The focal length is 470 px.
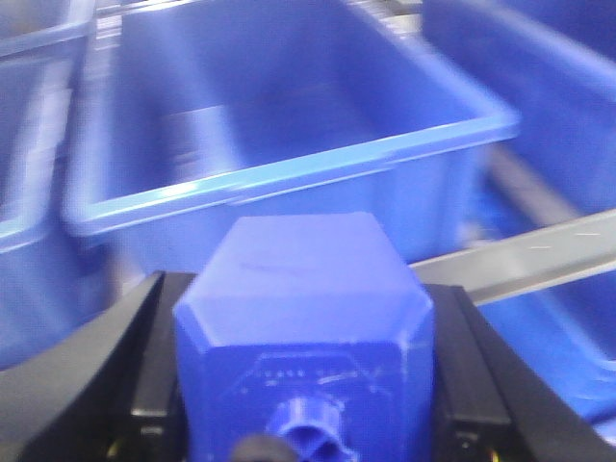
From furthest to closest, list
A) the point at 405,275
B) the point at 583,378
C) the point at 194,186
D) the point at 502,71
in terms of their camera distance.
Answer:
the point at 583,378, the point at 502,71, the point at 194,186, the point at 405,275

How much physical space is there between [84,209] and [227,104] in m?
0.471

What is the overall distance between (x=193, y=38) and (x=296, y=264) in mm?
720

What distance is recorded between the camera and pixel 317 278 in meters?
0.087

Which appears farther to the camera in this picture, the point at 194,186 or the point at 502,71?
the point at 502,71

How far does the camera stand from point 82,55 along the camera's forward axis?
628mm

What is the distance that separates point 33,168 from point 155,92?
0.341m

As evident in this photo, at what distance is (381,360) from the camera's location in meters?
0.073

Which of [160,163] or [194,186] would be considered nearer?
[194,186]

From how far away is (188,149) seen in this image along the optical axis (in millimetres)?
701

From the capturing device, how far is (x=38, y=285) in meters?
0.407

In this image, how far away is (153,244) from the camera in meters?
0.388

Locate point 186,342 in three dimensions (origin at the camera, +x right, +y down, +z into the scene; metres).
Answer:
(-0.018, 0.021, 0.076)

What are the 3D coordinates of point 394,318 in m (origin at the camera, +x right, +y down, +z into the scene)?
(0.015, 0.017, 0.076)

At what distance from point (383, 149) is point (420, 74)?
0.575 feet

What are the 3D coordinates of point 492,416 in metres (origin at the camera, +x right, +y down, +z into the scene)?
(0.029, 0.031, 0.072)

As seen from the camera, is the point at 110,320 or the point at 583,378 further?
the point at 583,378

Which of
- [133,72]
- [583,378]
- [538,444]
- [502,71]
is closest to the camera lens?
[538,444]

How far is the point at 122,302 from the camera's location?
0.314ft

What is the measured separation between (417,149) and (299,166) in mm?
100

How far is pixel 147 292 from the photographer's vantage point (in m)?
0.100

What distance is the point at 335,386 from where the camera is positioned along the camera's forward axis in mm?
74

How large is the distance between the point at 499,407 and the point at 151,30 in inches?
28.43
